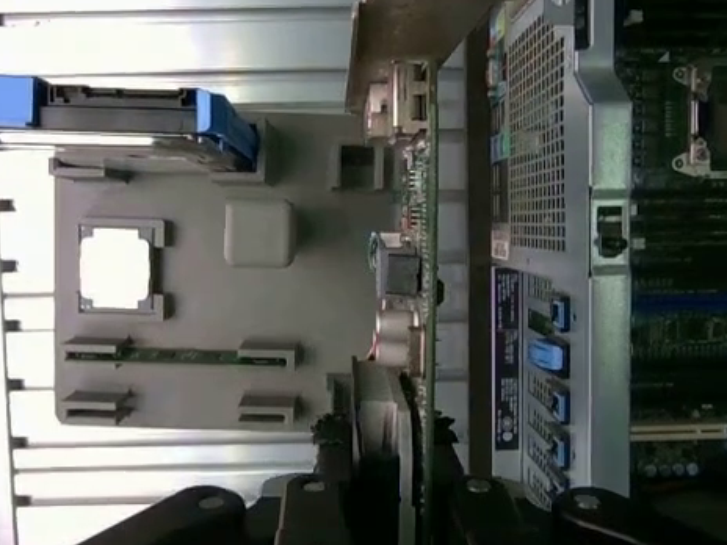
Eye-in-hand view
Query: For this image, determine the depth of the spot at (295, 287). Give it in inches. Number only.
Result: 15.9
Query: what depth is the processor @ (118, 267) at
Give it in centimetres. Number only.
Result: 38.2
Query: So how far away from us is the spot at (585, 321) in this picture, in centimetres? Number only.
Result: 24.8
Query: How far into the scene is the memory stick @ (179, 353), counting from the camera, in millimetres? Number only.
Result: 394
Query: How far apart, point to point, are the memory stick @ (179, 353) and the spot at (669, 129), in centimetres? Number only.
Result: 34.1
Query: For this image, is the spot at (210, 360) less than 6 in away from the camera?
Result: No
